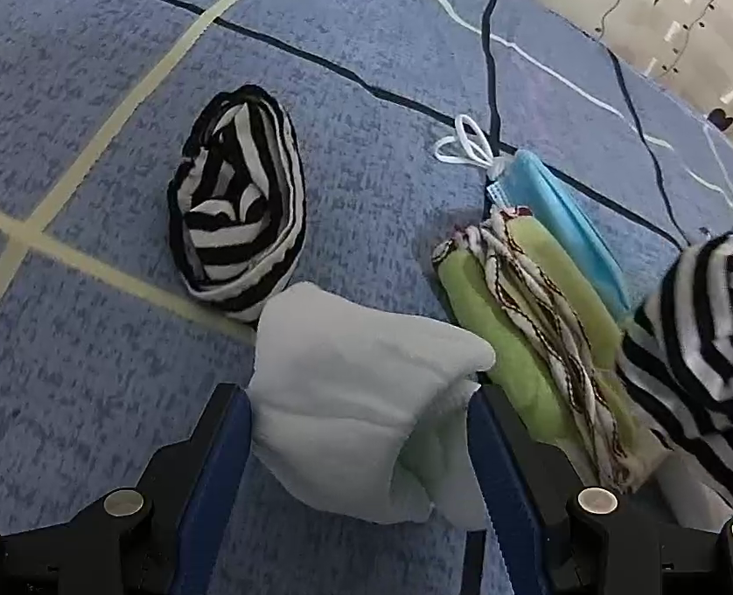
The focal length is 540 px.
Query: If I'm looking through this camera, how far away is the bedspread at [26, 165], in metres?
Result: 0.154 m
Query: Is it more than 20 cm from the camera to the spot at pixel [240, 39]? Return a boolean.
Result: true
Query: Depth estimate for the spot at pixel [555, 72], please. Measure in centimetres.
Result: 38.9 cm
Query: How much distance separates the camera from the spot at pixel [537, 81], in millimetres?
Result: 361 mm
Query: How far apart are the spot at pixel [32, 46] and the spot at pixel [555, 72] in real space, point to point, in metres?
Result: 0.371 m
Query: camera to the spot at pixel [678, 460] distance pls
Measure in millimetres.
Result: 181 mm
